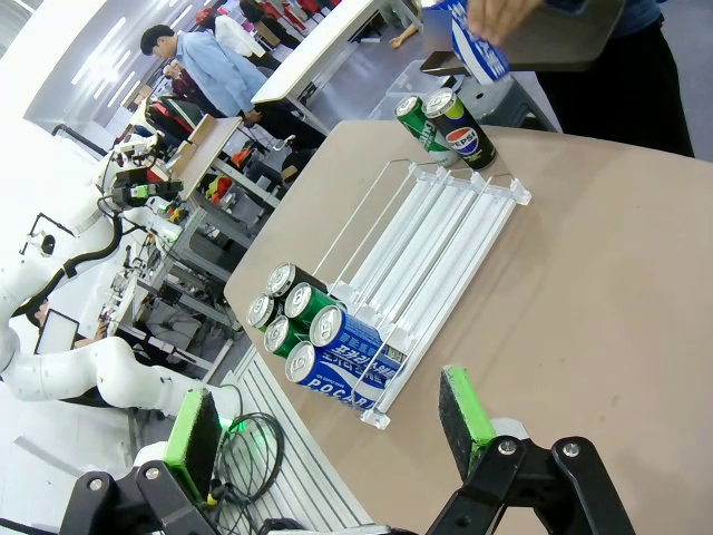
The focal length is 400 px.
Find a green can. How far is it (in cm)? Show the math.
Pixel: (283, 333)
Opposite edges: (269, 351), (296, 324)
Span in pixels = √((296 − 269)² + (351 − 324)²) = 38 px
Physical span ≈ 5.2 cm
Distance = focal length × physical span ÷ span in pixels = 400 × 5.2 ÷ 38 = 54.7 cm
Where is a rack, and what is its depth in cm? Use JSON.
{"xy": [409, 270], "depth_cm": 61.6}
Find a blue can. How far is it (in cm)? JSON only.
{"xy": [313, 368], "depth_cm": 45.3}
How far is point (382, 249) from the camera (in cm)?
68.7
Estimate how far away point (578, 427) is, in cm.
34.9
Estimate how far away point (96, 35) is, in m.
3.29
